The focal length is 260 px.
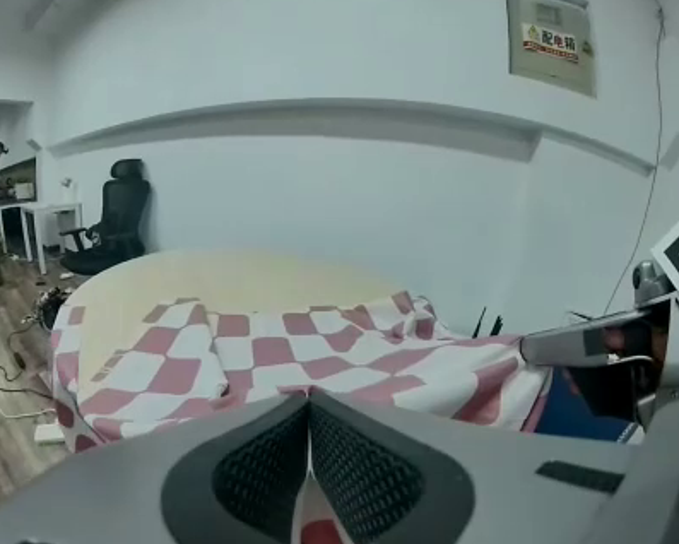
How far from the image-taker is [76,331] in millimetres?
328

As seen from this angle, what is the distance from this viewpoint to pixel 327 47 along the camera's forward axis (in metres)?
1.042

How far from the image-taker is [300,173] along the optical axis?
55.06 inches

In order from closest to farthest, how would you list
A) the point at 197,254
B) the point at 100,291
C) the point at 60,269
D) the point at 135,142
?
the point at 100,291, the point at 197,254, the point at 135,142, the point at 60,269

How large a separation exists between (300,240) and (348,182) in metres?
0.435

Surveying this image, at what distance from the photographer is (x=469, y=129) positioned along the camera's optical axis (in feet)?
3.737

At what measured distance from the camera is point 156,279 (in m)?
0.609

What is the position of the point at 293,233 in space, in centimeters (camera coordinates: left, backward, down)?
(27.1, -150.1, -23.0)

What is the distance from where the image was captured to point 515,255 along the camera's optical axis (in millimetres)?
1214

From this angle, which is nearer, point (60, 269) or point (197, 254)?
point (197, 254)

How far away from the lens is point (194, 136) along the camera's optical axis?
1485 mm

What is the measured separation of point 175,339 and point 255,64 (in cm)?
147.0

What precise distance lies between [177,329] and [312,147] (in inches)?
48.47

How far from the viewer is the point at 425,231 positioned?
1324mm

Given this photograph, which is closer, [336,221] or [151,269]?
[151,269]

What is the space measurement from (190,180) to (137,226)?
2.104 feet

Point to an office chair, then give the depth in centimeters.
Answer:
(115, 219), 161.7 centimeters

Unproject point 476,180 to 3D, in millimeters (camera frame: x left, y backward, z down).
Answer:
(-684, -1196, -447)
